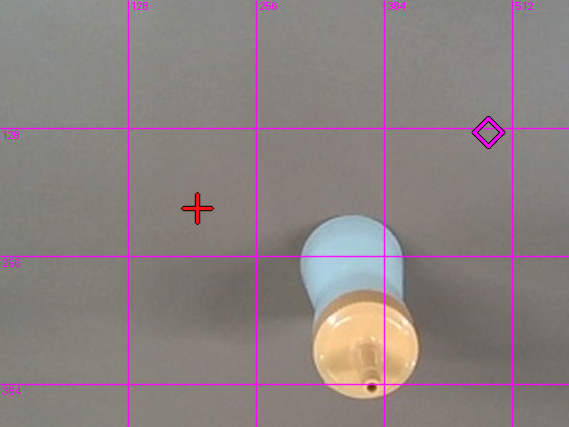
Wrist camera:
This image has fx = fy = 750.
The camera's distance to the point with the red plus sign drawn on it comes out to 517 millimeters.
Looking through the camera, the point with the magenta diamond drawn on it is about 498 millimeters away.
